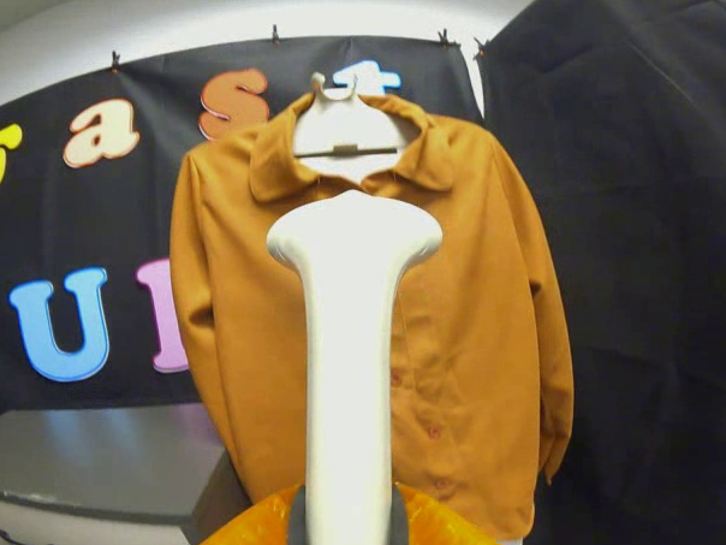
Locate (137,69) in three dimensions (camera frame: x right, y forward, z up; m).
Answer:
(-0.678, 0.918, 0.756)

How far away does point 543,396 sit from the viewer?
464mm

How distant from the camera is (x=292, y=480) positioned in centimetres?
37.2

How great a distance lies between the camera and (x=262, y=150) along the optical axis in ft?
1.410

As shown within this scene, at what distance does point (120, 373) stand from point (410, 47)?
4.780 ft

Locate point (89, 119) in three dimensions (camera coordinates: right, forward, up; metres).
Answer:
(-0.787, 0.871, 0.551)

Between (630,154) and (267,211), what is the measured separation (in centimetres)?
73.9

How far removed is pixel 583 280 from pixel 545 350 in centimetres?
49.2

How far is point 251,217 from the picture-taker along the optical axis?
423mm

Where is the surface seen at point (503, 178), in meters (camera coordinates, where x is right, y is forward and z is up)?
(0.178, 0.471, 0.141)

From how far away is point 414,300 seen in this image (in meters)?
0.422

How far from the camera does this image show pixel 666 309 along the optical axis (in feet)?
1.946

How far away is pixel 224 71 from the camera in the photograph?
0.986m

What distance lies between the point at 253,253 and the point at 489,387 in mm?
317

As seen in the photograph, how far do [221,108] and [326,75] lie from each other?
33.3cm

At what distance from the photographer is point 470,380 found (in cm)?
41.7

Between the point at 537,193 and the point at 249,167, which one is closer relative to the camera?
the point at 249,167

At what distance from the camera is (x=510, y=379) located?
1.374ft

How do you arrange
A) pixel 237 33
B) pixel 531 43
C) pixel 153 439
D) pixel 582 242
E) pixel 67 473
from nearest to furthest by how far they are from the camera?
pixel 67 473 → pixel 153 439 → pixel 582 242 → pixel 531 43 → pixel 237 33

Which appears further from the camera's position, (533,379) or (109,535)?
(533,379)

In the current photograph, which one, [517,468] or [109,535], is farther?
[517,468]

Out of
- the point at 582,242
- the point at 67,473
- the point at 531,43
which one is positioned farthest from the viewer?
the point at 531,43

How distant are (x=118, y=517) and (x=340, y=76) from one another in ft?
4.158
